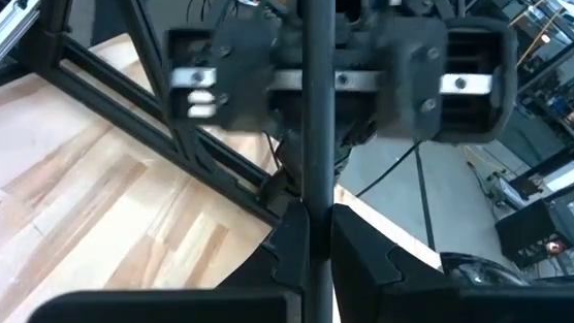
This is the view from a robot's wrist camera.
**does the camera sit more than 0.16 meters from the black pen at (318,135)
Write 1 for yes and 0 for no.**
0

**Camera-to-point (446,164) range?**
around 3.58 meters

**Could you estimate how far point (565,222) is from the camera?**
around 2.81 meters

